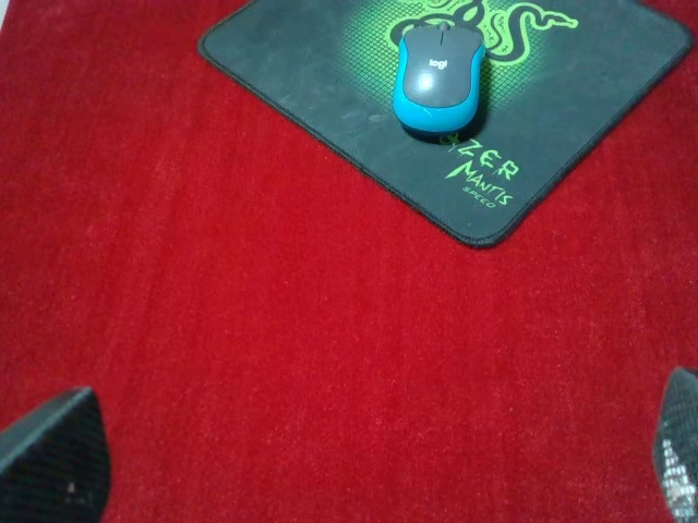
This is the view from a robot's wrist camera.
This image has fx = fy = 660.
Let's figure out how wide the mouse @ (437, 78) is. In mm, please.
About 54 mm.
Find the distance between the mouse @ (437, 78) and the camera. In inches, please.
It's about 16.4 in away.
